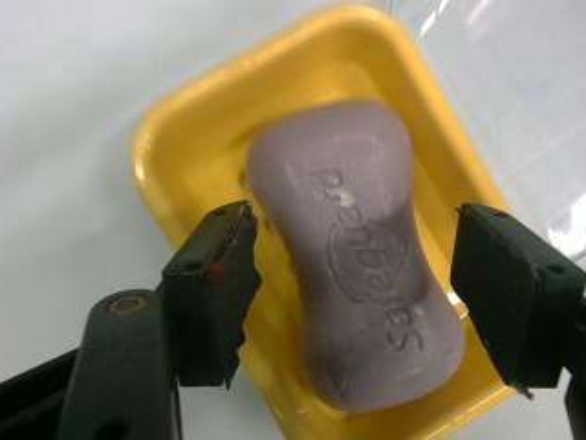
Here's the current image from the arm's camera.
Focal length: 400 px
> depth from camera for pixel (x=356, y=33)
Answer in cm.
Around 11.7 centimetres.
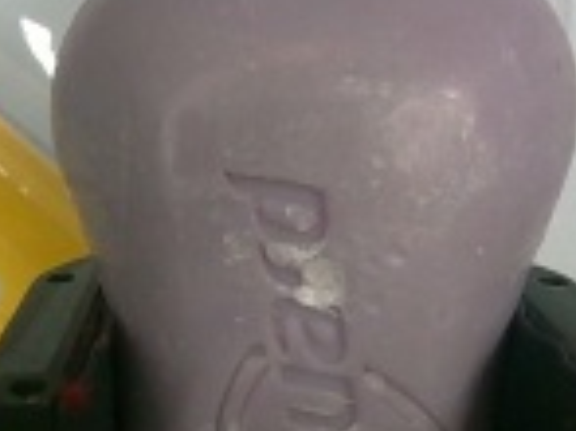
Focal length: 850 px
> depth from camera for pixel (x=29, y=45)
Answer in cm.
Around 18.7 centimetres.
